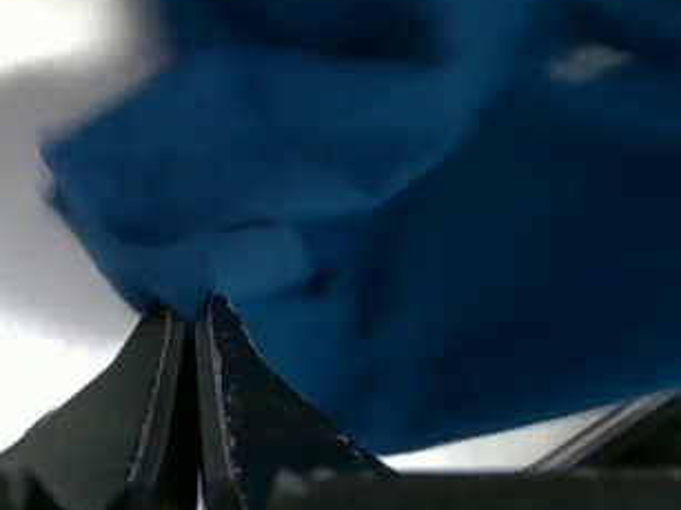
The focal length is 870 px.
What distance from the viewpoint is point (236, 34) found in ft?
0.965

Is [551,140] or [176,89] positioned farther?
[551,140]

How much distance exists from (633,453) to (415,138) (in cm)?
32.2

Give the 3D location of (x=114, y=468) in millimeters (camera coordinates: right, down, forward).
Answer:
(-20, 19, 75)

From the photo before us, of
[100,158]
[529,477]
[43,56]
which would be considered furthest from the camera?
[43,56]

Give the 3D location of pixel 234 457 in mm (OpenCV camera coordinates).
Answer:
(-10, 18, 79)

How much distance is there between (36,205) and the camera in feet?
0.921

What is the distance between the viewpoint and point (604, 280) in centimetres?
29.2

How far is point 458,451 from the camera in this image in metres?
0.427

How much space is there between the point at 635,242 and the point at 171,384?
0.226m

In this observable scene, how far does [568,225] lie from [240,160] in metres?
0.119

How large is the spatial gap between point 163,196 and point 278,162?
34 mm

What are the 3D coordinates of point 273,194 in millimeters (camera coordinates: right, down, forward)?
(-19, -17, 246)

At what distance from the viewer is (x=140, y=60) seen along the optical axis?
0.980 ft

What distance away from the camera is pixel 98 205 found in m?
0.235

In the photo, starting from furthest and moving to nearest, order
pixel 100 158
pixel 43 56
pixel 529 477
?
pixel 43 56, pixel 100 158, pixel 529 477

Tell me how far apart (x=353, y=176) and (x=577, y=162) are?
0.092 m

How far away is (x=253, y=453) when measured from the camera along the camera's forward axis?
8.1 centimetres

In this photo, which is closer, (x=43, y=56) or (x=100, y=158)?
(x=100, y=158)

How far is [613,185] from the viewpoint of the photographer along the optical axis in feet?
1.000

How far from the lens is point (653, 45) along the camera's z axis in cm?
32.5

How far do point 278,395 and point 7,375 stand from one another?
0.698ft

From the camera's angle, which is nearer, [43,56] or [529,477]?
[529,477]
